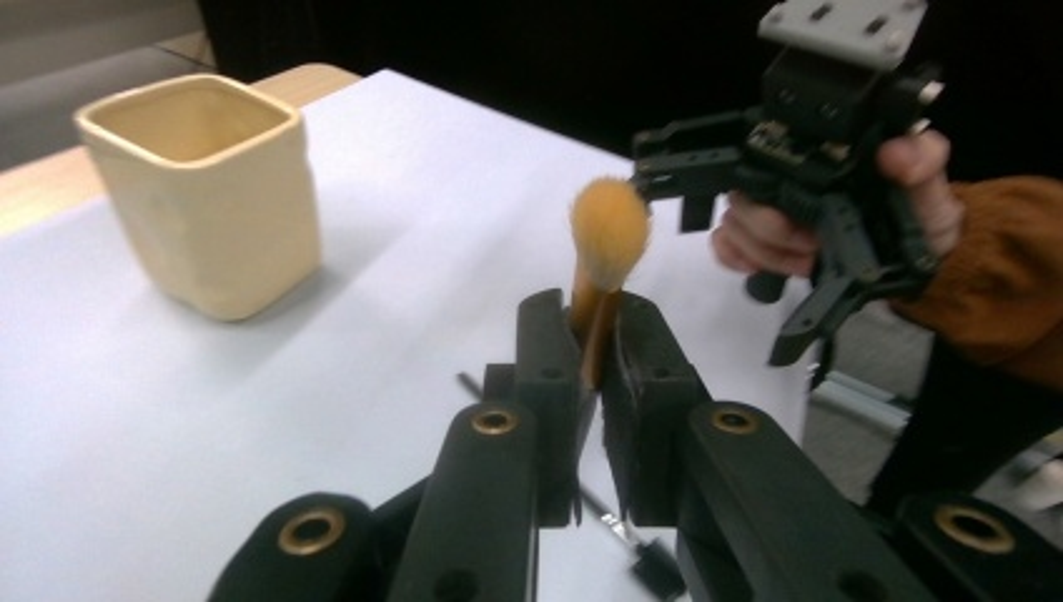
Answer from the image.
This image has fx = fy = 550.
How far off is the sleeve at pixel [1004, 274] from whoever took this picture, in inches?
11.0 in.
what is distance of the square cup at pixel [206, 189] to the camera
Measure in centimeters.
25.6 cm.
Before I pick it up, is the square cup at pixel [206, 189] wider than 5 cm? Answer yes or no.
Yes.
